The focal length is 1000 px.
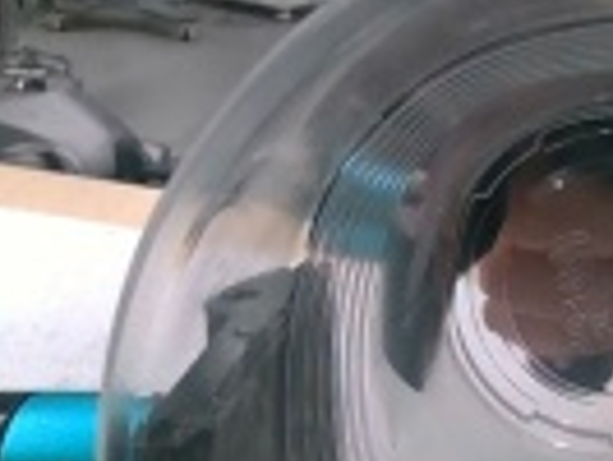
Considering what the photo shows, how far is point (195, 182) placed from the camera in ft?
0.289

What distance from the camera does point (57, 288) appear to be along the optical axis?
46.8 centimetres

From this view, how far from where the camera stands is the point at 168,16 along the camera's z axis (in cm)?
405.2

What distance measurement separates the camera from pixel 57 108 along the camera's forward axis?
7.594 ft
